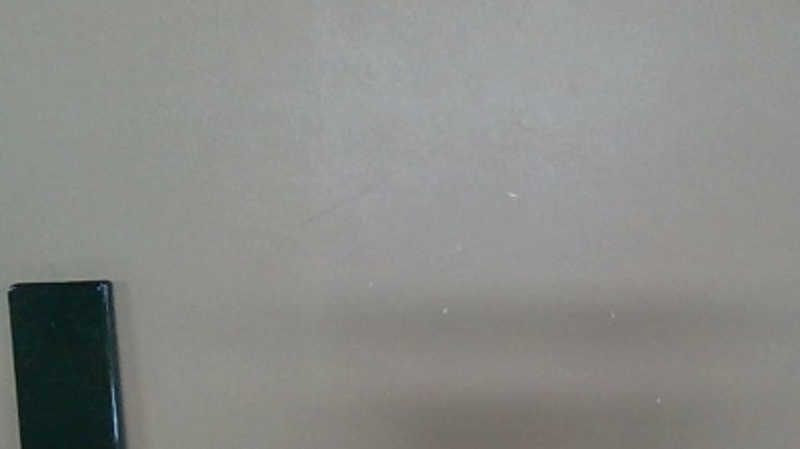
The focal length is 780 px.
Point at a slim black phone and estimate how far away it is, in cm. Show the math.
Pixel: (63, 321)
Edge pixels: (17, 393), (119, 385)
Size in the image = sqrt((119 - 17)^2 + (393 - 385)^2) = 102 px
Real size ≈ 7.5 cm
Distance = focal length * real size / size in the image = 780 * 7.5 / 102 = 57.4 cm
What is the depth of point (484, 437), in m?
0.55
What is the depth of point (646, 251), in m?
0.54
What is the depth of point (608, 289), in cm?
54.1
